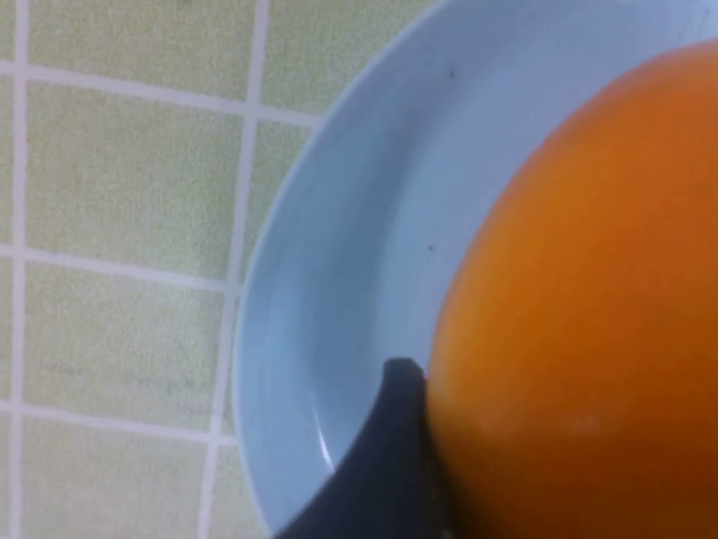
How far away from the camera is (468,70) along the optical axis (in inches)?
6.21

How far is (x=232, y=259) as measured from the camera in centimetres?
17.2

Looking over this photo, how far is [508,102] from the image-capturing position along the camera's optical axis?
160mm

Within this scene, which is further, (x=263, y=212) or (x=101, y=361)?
(x=101, y=361)

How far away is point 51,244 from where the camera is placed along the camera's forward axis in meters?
0.179

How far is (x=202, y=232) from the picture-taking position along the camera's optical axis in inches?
6.81

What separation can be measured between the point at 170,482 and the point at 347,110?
0.381 feet

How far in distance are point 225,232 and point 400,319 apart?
0.049 metres

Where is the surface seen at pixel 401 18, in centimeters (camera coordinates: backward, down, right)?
(-15.7, -5.6, 0.9)

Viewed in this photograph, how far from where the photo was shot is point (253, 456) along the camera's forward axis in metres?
0.181

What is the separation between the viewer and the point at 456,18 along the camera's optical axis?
154mm

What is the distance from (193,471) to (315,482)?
0.120 ft

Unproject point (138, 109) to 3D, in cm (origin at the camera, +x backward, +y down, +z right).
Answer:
(-17.0, -3.9, -5.3)

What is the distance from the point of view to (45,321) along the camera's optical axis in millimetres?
187

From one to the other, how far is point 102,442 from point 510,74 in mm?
146

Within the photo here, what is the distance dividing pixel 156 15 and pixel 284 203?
2.06 inches

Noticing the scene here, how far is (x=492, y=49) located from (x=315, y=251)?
6.2 cm

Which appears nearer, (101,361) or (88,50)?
(88,50)

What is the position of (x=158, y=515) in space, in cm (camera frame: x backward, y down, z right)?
(-20.1, 7.1, -5.8)

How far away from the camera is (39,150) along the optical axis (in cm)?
17.2

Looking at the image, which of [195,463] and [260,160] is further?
[195,463]
